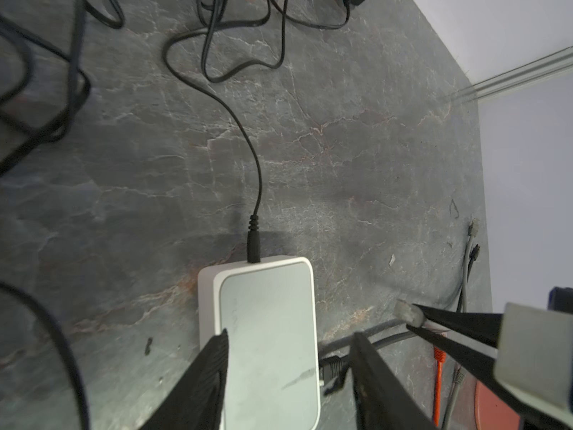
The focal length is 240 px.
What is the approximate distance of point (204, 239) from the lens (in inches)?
5.52

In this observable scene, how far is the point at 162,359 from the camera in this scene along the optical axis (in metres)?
0.123

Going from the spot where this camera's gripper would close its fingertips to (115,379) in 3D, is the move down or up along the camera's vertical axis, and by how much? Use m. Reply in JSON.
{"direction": "down", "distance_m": 0.020}

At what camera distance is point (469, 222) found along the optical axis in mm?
481

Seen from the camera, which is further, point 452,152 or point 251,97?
point 452,152

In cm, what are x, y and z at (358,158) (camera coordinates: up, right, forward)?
(5.4, 7.3, 24.6)

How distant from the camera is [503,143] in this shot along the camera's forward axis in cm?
61.8

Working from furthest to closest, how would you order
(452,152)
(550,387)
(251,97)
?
1. (452,152)
2. (251,97)
3. (550,387)

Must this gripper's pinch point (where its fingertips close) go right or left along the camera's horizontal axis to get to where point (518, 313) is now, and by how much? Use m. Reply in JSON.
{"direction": "right", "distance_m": 0.093}

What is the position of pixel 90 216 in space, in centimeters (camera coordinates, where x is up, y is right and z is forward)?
(-0.1, -8.8, 10.7)

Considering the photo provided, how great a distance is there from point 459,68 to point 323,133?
497mm

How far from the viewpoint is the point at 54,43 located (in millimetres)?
102

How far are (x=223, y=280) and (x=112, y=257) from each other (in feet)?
0.170

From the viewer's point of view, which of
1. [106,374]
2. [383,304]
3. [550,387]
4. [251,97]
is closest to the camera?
[550,387]

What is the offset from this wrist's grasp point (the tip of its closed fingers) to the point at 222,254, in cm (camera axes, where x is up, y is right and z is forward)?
(2.7, -3.7, 5.2)

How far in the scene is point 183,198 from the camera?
13.4 cm

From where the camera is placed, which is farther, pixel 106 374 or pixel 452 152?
pixel 452 152

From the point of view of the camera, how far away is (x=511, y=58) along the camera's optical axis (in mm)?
552

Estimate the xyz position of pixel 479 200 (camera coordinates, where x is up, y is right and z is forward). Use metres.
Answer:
(0.030, 0.428, 0.543)

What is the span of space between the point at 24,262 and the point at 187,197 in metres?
0.068

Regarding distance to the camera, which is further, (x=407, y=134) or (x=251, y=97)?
(x=407, y=134)

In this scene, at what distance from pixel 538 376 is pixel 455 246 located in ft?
1.281

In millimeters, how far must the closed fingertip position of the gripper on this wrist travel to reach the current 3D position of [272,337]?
49

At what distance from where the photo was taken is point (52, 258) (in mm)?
99

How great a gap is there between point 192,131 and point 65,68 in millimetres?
57

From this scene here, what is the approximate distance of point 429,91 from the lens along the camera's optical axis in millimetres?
387
